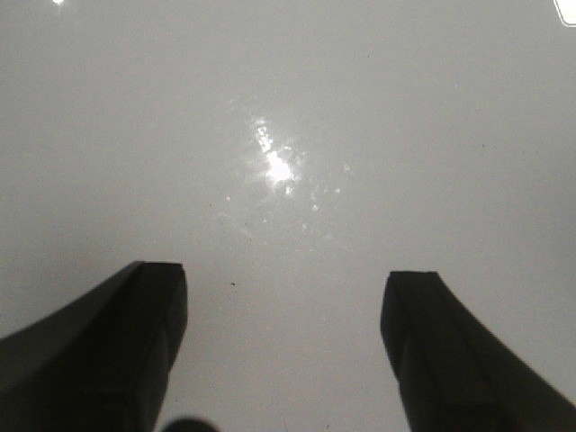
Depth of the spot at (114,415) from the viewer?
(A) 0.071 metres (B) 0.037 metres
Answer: (A) 0.071 metres
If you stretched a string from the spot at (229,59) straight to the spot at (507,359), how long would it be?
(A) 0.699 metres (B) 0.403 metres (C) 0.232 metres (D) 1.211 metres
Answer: (B) 0.403 metres
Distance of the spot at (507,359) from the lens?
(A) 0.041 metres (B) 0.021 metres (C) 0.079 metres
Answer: (C) 0.079 metres
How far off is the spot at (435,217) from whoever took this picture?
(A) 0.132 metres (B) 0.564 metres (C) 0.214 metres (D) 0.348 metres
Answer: (D) 0.348 metres
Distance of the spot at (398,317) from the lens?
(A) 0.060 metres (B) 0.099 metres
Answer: (B) 0.099 metres
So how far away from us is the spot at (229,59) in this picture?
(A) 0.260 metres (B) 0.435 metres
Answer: (B) 0.435 metres
